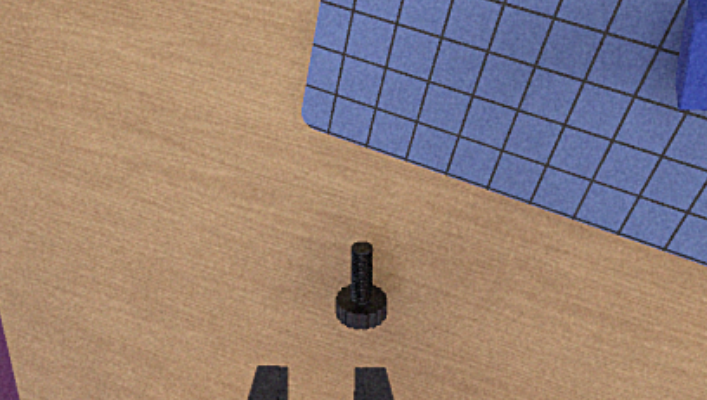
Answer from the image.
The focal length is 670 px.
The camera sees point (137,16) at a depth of 35 centimetres.
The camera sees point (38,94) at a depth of 39 centimetres.
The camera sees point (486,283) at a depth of 35 centimetres.
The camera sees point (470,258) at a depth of 35 centimetres.
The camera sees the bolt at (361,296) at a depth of 36 centimetres.
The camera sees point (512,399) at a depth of 39 centimetres.
